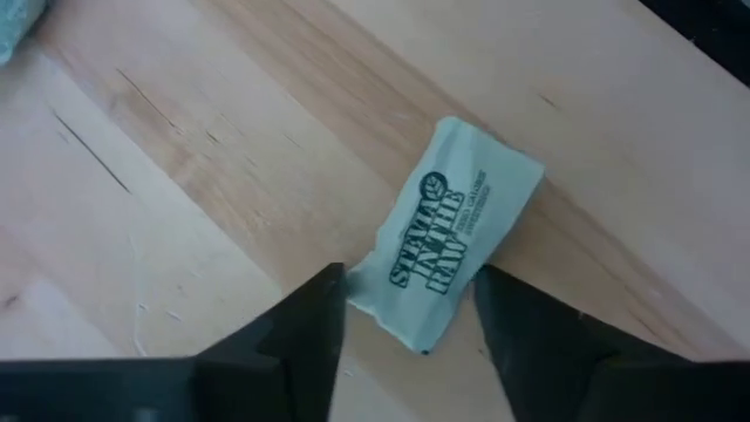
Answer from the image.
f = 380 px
Does the green-white packet at [472, 182] surpass 0.014 m in width? yes
what depth is the green-white packet at [472, 182] at
Give it in meters. 0.105
Need to know how long the green-white packet at [472, 182] is before moving on. Give it in meters. 0.060
